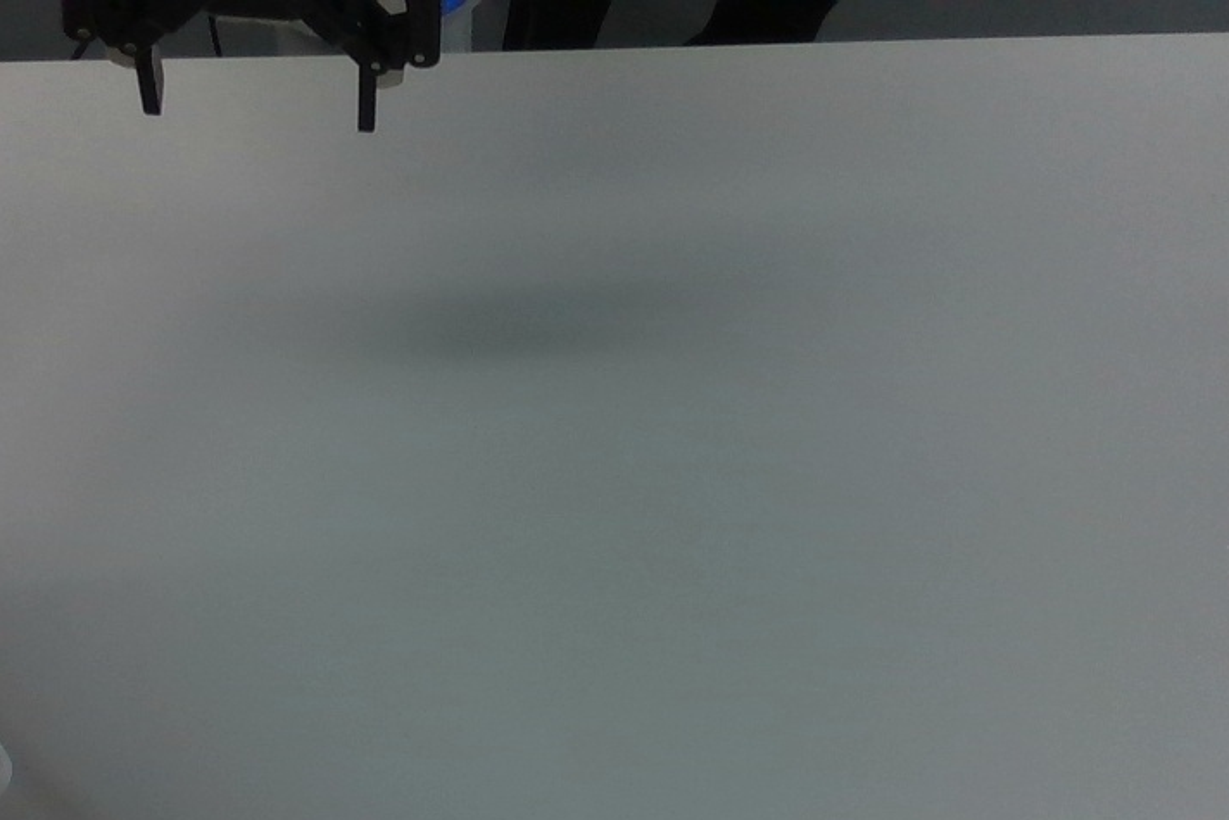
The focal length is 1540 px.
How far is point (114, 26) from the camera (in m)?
0.631
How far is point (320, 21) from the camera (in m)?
0.613
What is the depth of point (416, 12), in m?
0.615
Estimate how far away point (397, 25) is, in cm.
63.9
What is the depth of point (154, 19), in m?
0.613
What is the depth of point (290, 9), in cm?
60.5
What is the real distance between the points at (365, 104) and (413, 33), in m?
0.049
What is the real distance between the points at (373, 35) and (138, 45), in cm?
9.7
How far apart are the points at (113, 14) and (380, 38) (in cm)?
10.9
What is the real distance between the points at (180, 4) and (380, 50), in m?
0.082
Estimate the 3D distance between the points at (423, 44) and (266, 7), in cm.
6.5
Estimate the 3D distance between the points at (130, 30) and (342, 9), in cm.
8.7
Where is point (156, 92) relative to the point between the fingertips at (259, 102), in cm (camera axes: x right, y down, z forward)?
-4.2, 0.2, -1.9
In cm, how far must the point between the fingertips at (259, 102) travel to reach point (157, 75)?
4.6
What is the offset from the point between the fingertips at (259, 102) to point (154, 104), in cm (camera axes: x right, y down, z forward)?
-4.4, 0.5, -1.4
